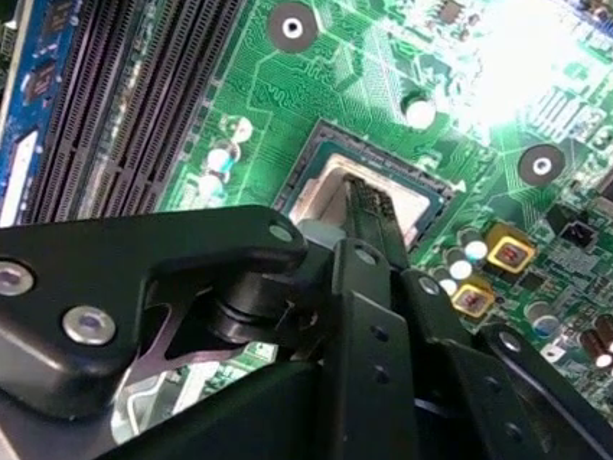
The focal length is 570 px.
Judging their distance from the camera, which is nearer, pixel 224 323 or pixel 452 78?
pixel 224 323

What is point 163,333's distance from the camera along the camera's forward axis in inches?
3.91

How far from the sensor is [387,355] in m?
0.086

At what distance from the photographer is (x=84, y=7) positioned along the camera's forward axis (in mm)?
130

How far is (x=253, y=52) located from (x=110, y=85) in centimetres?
3.6

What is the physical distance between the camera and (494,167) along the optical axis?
0.504 feet

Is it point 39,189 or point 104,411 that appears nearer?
point 104,411

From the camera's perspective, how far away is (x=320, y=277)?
114 millimetres

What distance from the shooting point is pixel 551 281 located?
0.171 metres

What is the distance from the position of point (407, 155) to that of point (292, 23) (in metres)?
0.045

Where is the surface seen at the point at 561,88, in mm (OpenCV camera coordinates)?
(64, -35, 142)

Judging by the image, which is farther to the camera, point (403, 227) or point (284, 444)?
point (403, 227)

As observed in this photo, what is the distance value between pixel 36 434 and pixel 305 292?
5.5cm

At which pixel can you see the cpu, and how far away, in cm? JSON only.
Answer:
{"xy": [323, 192], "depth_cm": 15.3}

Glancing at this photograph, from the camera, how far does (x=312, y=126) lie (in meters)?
0.150

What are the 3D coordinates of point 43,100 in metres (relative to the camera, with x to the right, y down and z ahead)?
(-0.061, -0.030, 0.135)

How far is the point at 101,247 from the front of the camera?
0.280ft

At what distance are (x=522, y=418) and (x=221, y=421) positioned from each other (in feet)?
0.158
